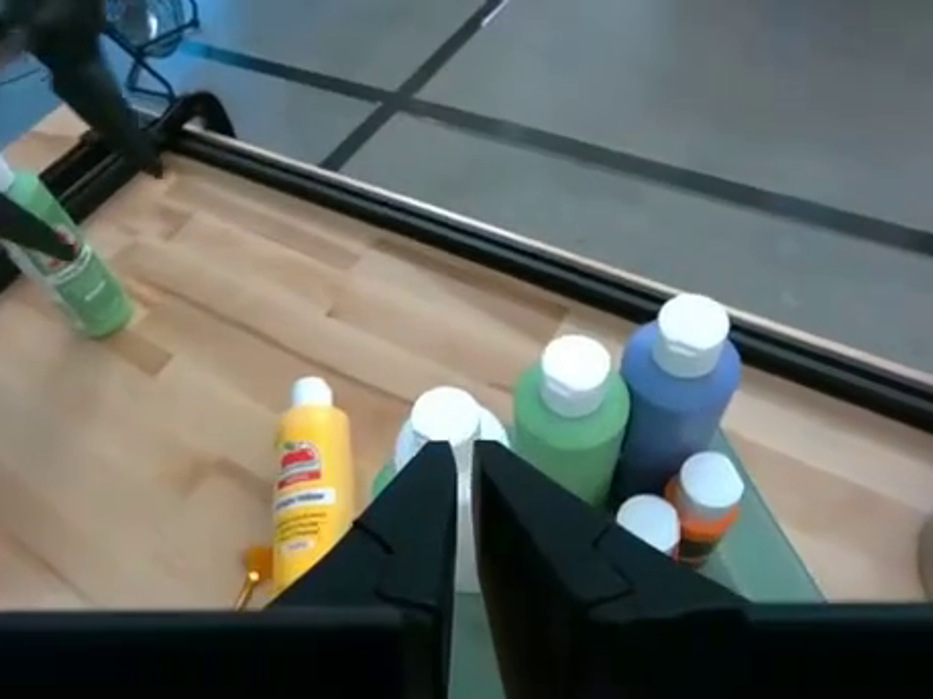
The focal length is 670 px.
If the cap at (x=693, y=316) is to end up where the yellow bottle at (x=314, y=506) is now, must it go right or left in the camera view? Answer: left
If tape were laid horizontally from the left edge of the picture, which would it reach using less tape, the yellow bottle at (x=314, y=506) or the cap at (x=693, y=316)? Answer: the yellow bottle
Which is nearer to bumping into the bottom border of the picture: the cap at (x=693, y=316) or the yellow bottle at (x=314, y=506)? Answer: the yellow bottle
